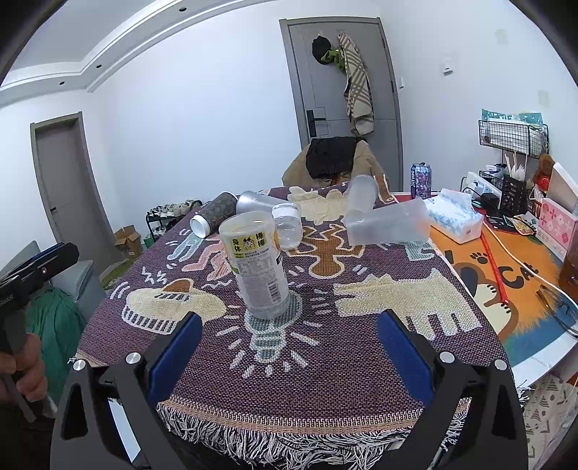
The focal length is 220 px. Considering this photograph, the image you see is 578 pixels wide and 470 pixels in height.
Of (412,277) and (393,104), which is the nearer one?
(412,277)

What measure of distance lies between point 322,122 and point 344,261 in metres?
1.662

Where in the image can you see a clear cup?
[289,224]

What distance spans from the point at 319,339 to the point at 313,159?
1073 millimetres

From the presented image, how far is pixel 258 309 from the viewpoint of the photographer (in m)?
0.267

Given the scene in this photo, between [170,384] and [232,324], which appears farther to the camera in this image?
[232,324]

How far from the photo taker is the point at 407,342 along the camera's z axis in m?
0.078

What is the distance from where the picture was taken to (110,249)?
2.220 metres

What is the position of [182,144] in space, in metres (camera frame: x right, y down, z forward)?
(-1.017, -0.989, 1.799)

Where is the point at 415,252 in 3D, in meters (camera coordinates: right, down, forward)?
(0.229, 0.010, 0.353)

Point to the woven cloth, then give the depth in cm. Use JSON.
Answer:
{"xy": [361, 347], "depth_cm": 22.1}

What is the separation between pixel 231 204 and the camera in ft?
1.938

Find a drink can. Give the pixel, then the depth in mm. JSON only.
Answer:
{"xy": [421, 181], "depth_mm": 526}

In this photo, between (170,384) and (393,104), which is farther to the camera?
(393,104)

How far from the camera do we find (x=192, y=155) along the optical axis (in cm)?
185.4

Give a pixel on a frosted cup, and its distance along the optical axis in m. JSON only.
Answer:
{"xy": [253, 203], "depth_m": 0.541}

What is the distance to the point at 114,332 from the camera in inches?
10.76

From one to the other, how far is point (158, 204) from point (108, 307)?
2192 mm

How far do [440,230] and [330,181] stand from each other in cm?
80.9

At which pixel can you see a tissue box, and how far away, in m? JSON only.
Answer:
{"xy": [455, 221], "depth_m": 0.350}

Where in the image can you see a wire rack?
(513, 136)

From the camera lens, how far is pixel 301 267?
379 millimetres

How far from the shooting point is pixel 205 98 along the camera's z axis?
1.574 m
